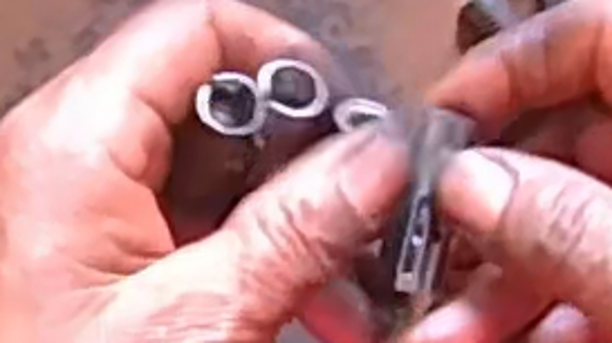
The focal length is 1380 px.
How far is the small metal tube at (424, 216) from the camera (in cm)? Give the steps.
Endpoints: (450, 110), (403, 298)
Real size: about 3.9 cm
Size in pixels = sqrt((450 - 403)^2 + (298 - 110)^2) = 194 px
Depth = focal length * real size / size in pixels = 1380 * 3.9 / 194 = 27.7 cm
